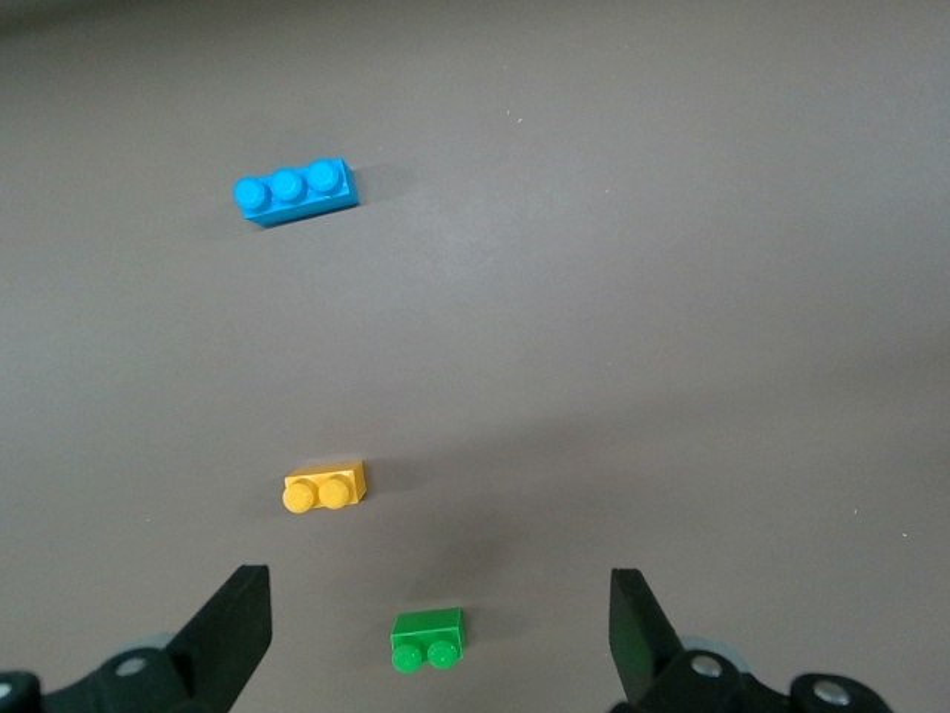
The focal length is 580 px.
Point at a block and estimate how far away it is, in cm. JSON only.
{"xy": [423, 637], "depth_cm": 51.1}
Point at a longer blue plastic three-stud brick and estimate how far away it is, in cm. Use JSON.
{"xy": [291, 193], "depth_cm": 47.8}
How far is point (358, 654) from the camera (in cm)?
55.5
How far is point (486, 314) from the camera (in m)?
0.532
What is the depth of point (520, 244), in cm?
52.7
